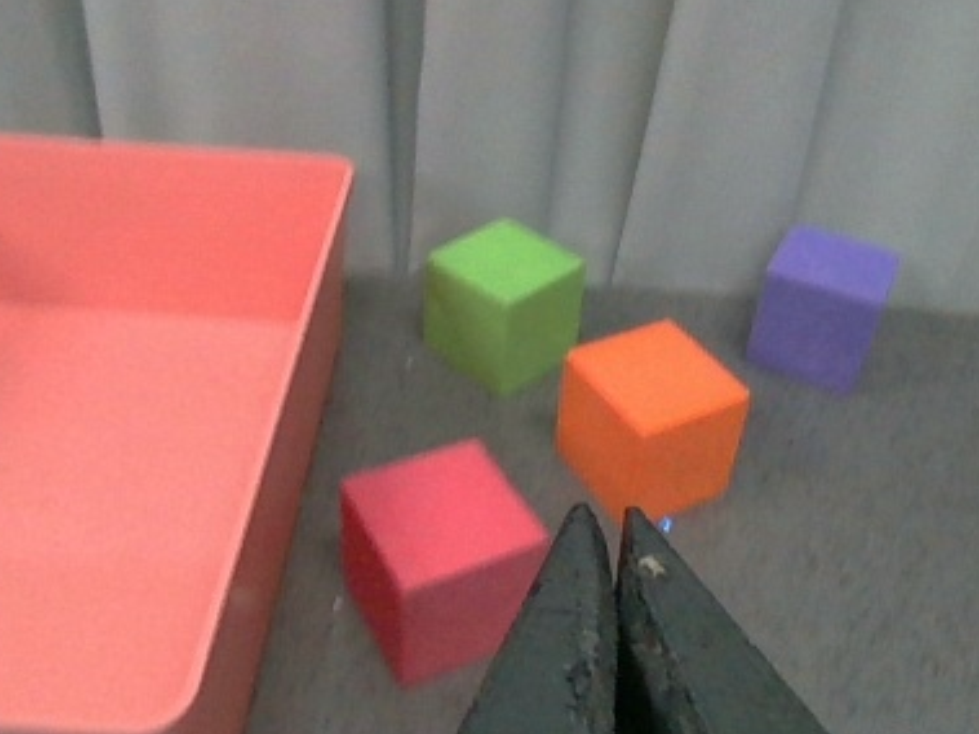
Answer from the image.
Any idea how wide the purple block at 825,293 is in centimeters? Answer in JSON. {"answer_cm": 6.0}
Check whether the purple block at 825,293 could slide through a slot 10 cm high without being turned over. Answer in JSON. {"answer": true}
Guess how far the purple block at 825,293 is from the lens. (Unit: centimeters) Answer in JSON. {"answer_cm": 54.5}
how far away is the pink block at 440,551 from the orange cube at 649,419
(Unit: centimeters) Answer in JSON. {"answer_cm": 12.1}
